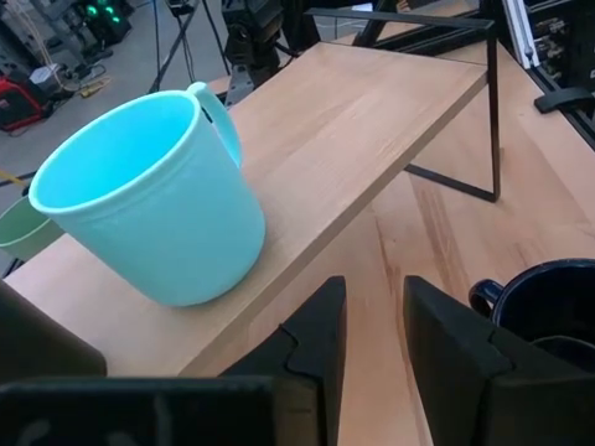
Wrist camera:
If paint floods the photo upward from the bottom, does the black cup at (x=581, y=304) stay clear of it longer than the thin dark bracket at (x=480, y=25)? no
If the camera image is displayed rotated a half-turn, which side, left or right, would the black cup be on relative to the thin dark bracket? left
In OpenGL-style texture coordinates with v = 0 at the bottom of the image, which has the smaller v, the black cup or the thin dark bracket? the black cup
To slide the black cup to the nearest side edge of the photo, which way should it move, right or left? right
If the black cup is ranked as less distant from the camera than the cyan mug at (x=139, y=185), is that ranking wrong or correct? wrong
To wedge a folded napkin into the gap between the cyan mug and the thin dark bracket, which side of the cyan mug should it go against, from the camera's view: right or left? right
